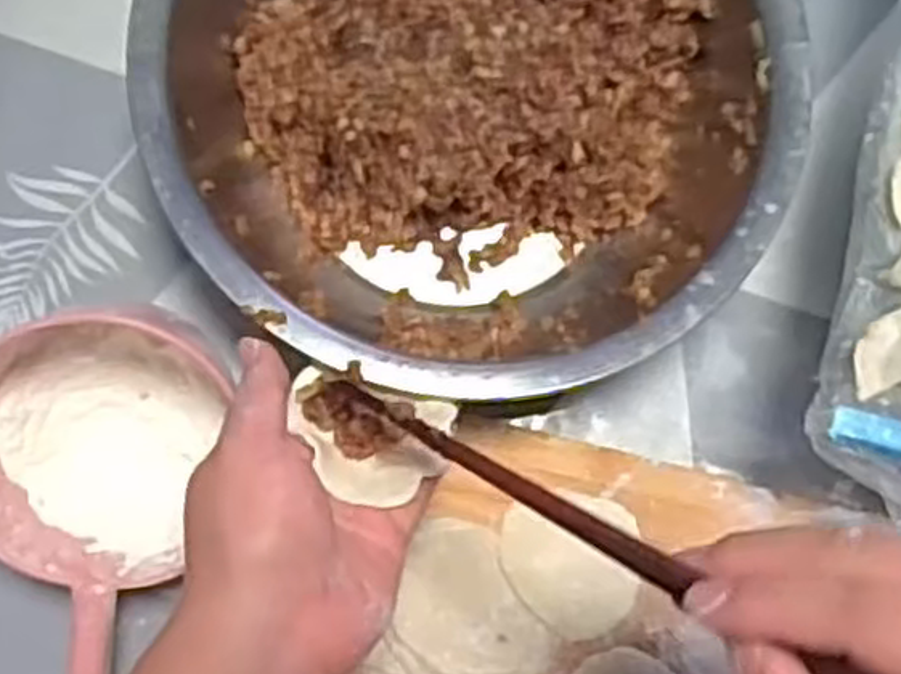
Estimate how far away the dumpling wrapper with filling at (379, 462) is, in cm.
42.2
